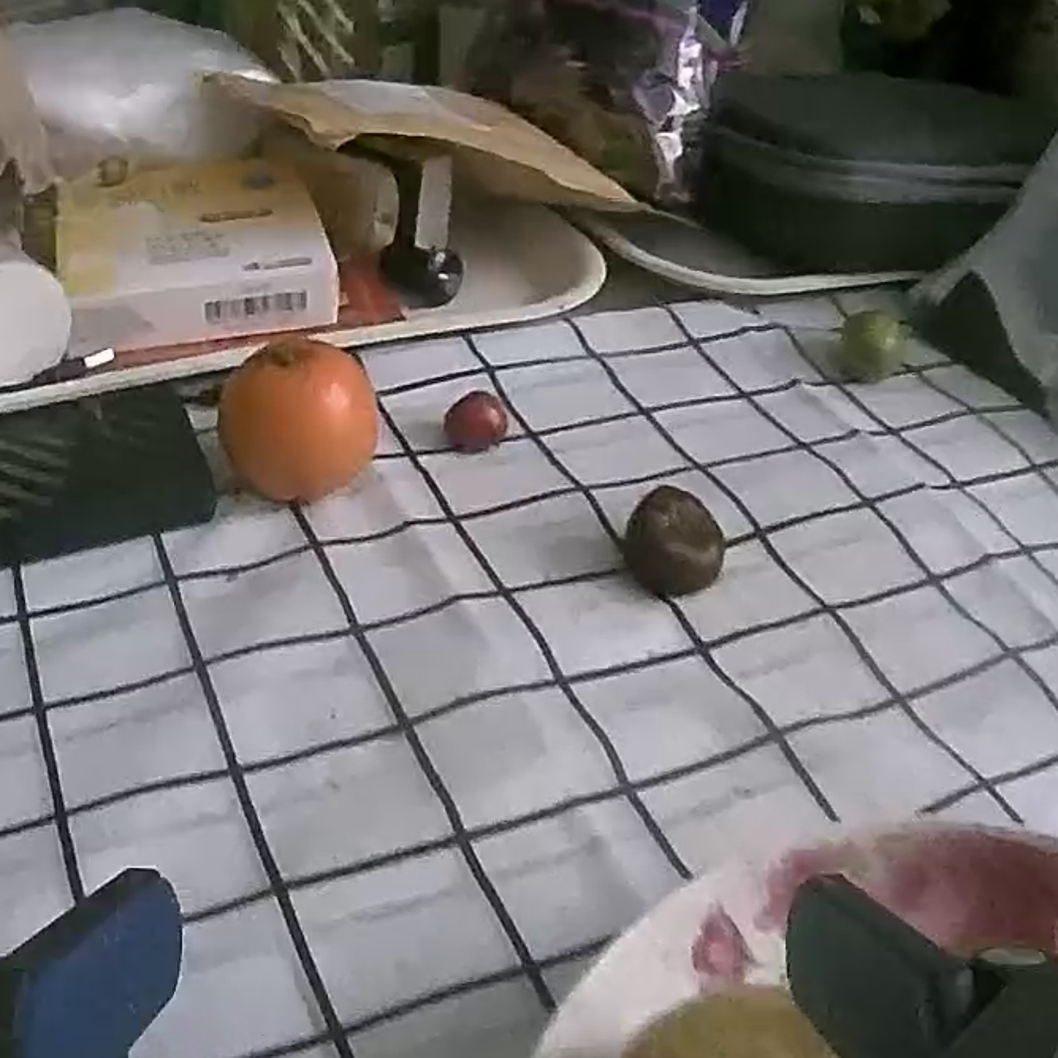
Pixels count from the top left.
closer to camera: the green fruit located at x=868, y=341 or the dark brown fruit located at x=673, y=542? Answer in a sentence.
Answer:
Of the dark brown fruit located at x=673, y=542 and the green fruit located at x=868, y=341, the one nearer the lens is the dark brown fruit.
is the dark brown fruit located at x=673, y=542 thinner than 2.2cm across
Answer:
no
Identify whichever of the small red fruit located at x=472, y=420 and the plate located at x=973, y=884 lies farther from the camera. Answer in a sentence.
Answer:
Comparing how far the small red fruit located at x=472, y=420 and the plate located at x=973, y=884 are from the camera, the farther is the small red fruit.
